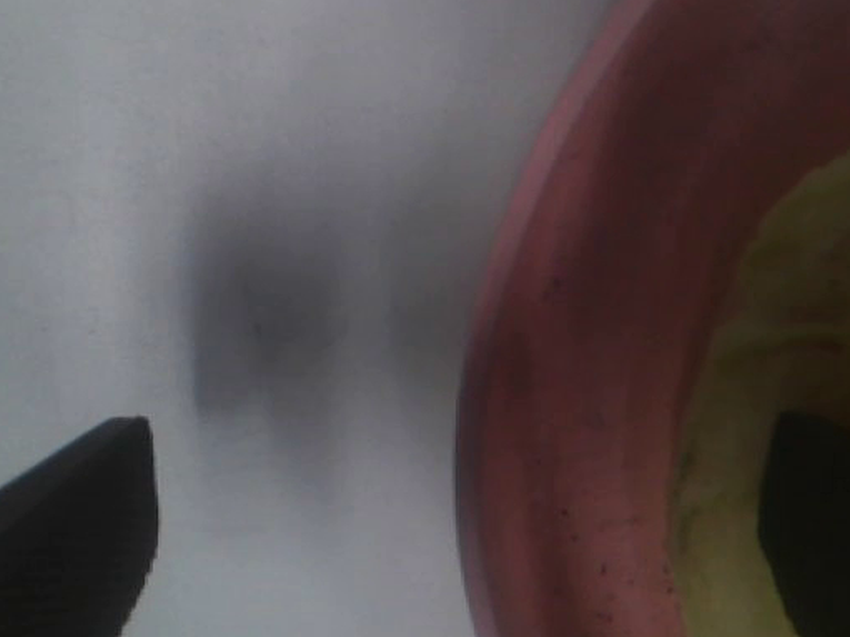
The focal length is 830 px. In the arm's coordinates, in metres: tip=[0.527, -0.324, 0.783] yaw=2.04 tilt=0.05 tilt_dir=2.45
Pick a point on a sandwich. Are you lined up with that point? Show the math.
Sandwich: at (827, 276)
Spot straight below the gripper: (451, 387)
Error right in the picture ≈ 0.052 m
Error up in the picture ≈ 0.028 m
Picture right, in the arm's axes = (cos(yaw), sin(yaw)) = (cos(2.04), sin(2.04)) = (-0.452, 0.892)
Picture up, in the arm's axes = (-sin(yaw), cos(yaw)) = (-0.892, -0.452)
Move = error right × picture right + error up × picture up = 0.052 × (-0.452, 0.892) + 0.028 × (-0.892, -0.452) = (-0.048, 0.034) m
Target = tip + move = (0.527, -0.324) + (-0.048, 0.034) = (0.479, -0.290) m
Length of the move = √((-0.048)² + 0.034²) = 0.059 m
Lined up (within 0.02 m)? 0.059 ≥ 0.02, so no
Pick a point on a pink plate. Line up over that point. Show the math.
Pink plate: at (596, 391)
Spot straight below the gripper: (451, 387)
Error right in the picture ≈ 0.021 m
Error up in the picture ≈ 0.008 m
Picture right, in the arm's axes = (cos(yaw), sin(yaw)) = (cos(2.04), sin(2.04)) = (-0.452, 0.892)
Picture up, in the arm's axes = (-sin(yaw), cos(yaw)) = (-0.892, -0.452)
Move = error right × picture right + error up × picture up = 0.021 × (-0.452, 0.892) + 0.008 × (-0.892, -0.452) = (-0.017, 0.015) m
Target = tip + move = (0.527, -0.324) + (-0.017, 0.015) = (0.510, -0.309) m
Length of the move = √((-0.017)² + 0.015²) = 0.023 m
Lined up to begin with (within 0.02 m)? 0.023 ≥ 0.02, so no
